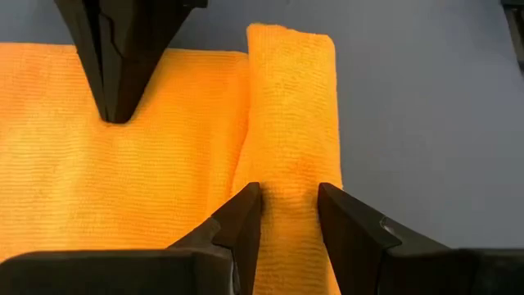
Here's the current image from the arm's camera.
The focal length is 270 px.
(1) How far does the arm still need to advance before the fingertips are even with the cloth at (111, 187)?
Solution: 1.3 cm.
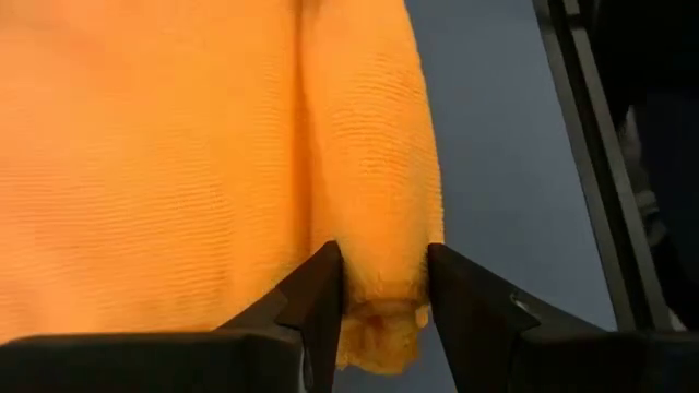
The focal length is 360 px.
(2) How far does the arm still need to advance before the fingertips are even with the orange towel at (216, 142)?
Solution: 2.2 cm.
